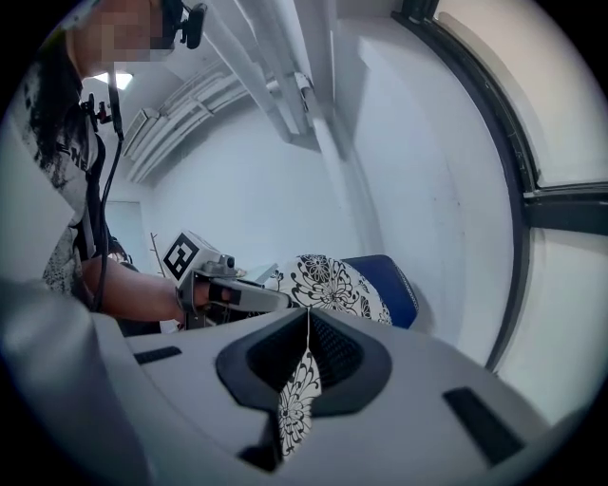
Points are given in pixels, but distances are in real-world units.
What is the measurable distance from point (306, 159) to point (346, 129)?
0.525 meters

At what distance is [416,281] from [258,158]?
68.63 inches

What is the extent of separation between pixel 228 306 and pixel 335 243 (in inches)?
51.48

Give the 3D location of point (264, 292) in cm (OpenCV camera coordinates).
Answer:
(-4.9, 6.3, 16.6)

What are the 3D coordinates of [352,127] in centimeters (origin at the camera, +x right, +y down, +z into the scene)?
(31.3, -74.7, 76.9)

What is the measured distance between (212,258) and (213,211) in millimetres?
1809

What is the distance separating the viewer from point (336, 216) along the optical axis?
1363 mm

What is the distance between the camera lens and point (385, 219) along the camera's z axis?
2.658 feet

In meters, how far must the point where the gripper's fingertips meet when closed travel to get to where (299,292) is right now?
0.077

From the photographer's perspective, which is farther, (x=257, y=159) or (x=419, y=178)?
(x=257, y=159)

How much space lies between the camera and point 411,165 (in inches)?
14.73

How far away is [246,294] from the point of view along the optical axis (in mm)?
161

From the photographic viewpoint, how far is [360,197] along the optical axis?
1.039 m

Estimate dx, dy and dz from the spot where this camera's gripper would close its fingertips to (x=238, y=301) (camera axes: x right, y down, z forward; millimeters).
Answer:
(-74, 20, 52)

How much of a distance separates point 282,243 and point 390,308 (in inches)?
46.96

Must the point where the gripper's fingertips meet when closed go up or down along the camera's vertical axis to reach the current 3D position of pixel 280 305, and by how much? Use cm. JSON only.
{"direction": "down", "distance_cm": 2.6}

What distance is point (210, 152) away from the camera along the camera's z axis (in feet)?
5.027

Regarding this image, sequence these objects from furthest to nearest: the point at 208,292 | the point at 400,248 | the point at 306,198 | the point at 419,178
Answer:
the point at 306,198 → the point at 400,248 → the point at 419,178 → the point at 208,292

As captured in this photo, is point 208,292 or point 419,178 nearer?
point 208,292

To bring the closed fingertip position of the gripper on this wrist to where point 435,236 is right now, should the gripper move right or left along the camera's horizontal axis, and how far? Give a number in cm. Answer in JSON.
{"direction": "right", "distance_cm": 42.0}

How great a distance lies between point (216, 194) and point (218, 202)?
11.7cm

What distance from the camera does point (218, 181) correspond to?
5.107 feet

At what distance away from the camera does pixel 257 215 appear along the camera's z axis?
59.38 inches

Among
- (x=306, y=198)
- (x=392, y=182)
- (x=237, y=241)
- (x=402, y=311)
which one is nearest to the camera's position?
(x=402, y=311)

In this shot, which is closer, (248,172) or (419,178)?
(419,178)

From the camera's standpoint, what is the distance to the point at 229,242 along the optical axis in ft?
5.308

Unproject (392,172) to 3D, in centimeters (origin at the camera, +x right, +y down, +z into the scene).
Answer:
(37.5, -29.6, 52.3)
